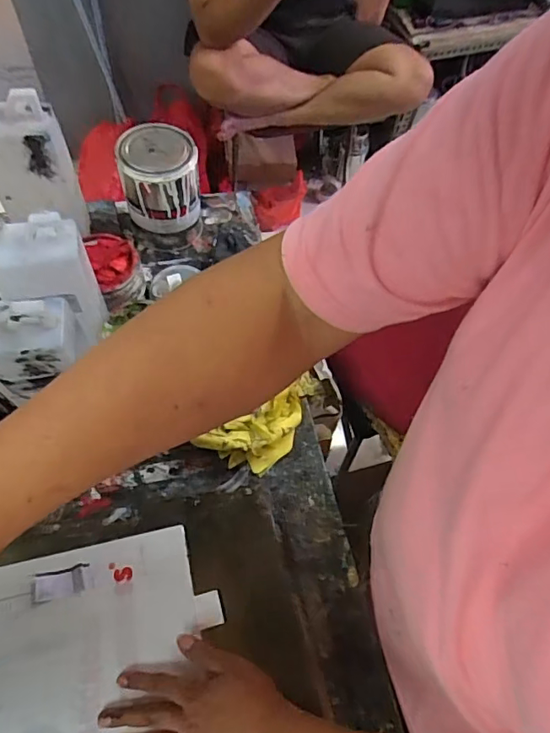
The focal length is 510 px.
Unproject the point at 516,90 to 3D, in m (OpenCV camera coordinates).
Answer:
(0.109, -0.124, 0.234)

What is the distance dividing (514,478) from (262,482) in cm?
42.5

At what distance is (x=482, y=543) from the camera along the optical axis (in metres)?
0.280

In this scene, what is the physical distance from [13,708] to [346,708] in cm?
34.5

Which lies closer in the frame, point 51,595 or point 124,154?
point 51,595

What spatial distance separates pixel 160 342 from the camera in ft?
0.940

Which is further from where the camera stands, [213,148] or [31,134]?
[213,148]

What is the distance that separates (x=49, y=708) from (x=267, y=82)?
4.892 feet

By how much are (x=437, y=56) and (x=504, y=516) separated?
78.61 inches

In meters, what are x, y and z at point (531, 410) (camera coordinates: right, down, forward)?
(0.126, 0.022, 0.246)

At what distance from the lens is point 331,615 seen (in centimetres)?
57.7

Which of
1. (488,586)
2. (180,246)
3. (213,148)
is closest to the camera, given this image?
(488,586)

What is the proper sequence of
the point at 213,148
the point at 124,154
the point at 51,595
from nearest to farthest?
the point at 51,595, the point at 124,154, the point at 213,148

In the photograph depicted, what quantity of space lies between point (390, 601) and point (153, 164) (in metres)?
0.622

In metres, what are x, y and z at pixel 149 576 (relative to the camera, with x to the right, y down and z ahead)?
(-0.145, 0.245, 0.588)

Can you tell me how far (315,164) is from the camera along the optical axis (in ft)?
7.642

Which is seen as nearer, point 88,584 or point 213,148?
point 88,584

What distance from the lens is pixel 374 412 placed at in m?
0.896

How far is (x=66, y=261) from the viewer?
551mm

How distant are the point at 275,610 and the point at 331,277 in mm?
438

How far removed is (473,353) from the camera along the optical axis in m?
0.291

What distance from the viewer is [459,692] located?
326 millimetres

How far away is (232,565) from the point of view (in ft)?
1.968
